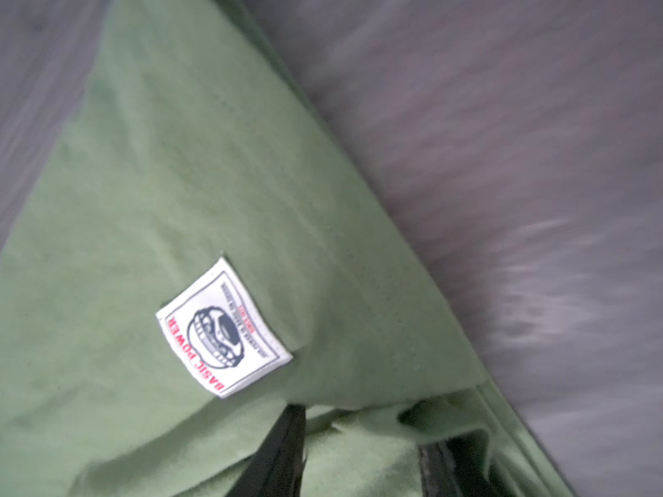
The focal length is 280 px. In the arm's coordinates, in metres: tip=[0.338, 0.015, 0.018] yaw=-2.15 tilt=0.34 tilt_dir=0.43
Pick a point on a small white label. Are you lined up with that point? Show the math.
Small white label: pixel (221, 338)
Where the gripper would land: (363, 407)
Gap right in the picture ≈ -0.049 m
Gap up in the picture ≈ 0.019 m
Picture right, in the arm's axes = (cos(yaw), sin(yaw)) = (cos(-2.15), sin(-2.15)) = (-0.547, -0.837)
Picture up, in the arm's axes = (-sin(yaw), cos(yaw)) = (0.837, -0.547)
Move = gap right × picture right + gap up × picture up = -0.049 × (-0.547, -0.837) + 0.019 × (0.837, -0.547) = (0.043, 0.031) m
New position = tip + move = (0.338, 0.015) + (0.043, 0.031) = (0.381, 0.046) m
Length of the move = √(0.043² + 0.031²) = 0.053 m
Lined up (within 0.02 m)? 0.053 ≥ 0.02, so no
